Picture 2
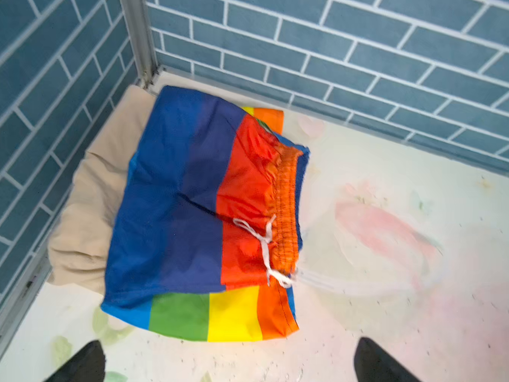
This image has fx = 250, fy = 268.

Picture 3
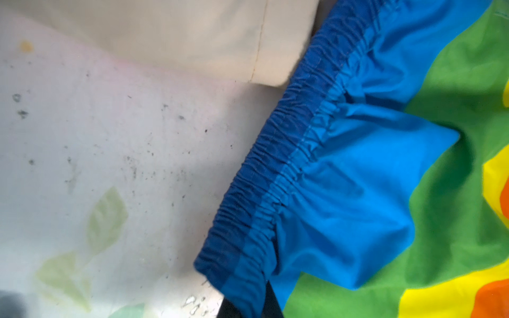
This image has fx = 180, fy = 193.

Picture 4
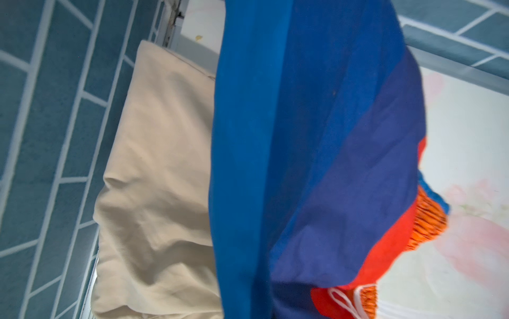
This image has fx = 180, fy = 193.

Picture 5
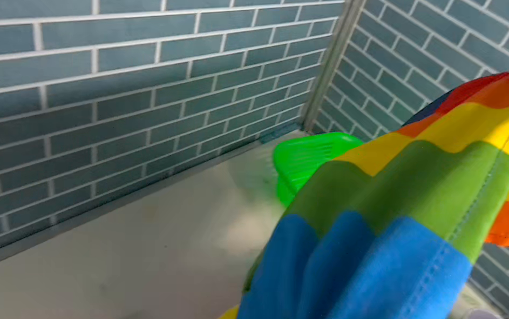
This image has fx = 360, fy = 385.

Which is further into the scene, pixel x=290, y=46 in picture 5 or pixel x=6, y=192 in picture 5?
Pixel x=290, y=46 in picture 5.

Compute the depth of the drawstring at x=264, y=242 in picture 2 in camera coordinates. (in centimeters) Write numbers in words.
Thirty-two centimetres.

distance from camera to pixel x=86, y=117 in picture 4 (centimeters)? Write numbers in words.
Twenty centimetres.

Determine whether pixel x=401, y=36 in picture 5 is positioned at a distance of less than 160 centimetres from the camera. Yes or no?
Yes.

